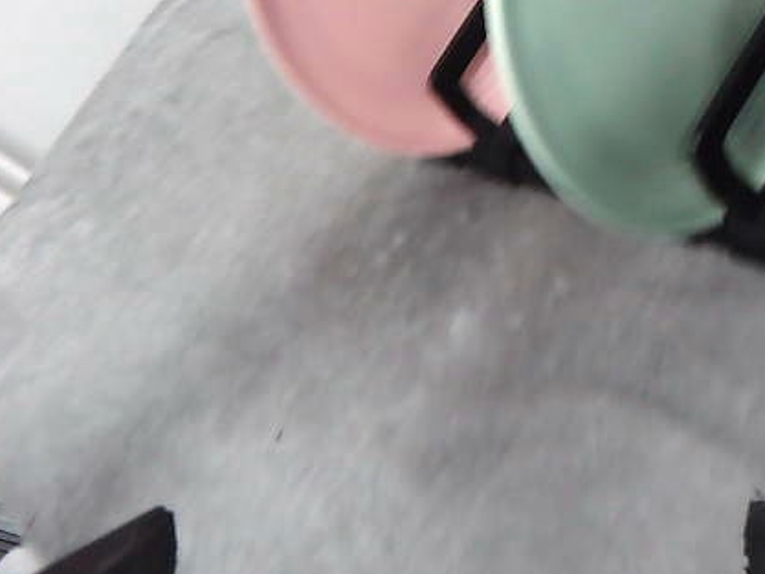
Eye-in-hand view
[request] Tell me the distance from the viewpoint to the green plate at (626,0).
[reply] About 13.6 inches.
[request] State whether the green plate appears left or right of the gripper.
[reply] Right.
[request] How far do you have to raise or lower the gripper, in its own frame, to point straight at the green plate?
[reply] 3.0 inches up.
